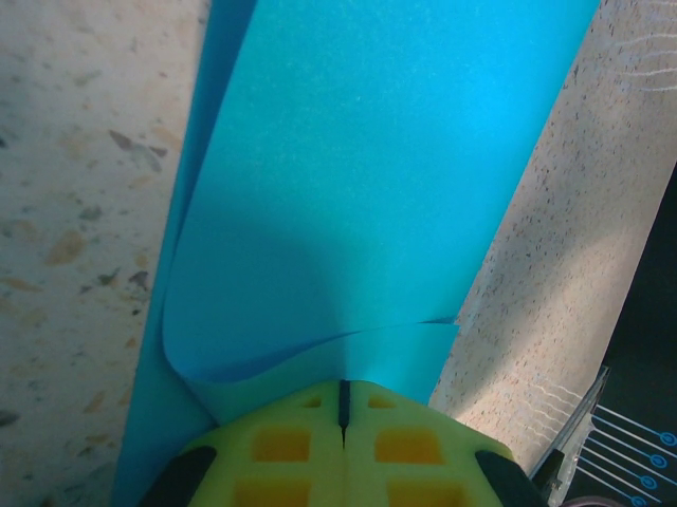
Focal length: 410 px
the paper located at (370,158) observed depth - 0.076 m
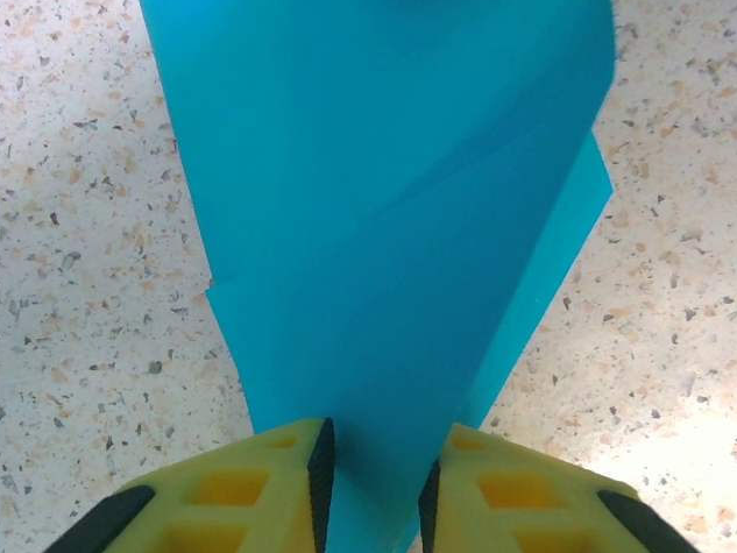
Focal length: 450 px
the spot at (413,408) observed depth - 0.101 m
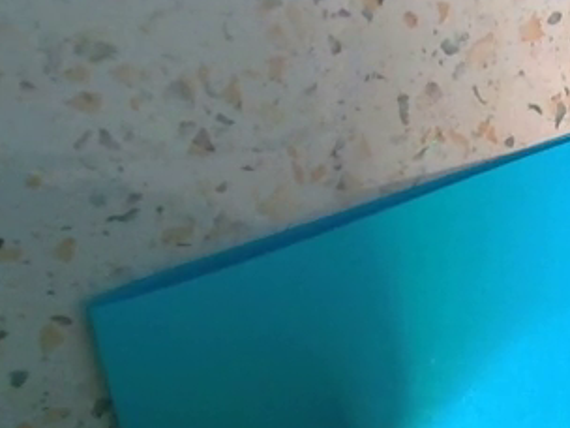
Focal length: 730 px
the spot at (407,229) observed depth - 0.091 m
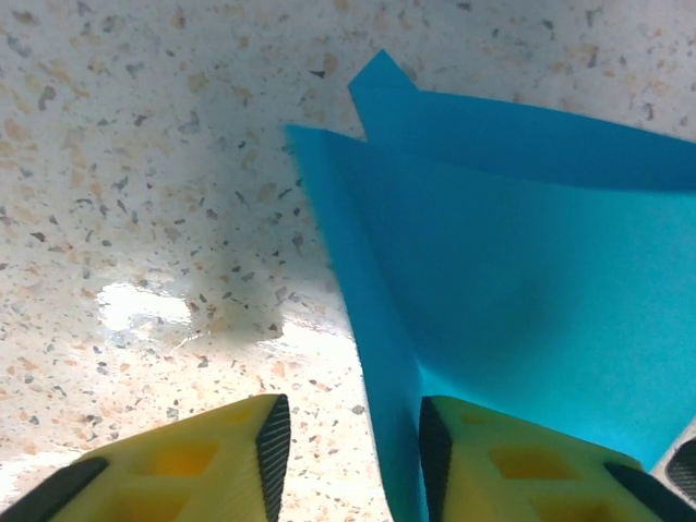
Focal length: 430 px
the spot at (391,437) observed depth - 0.092 m
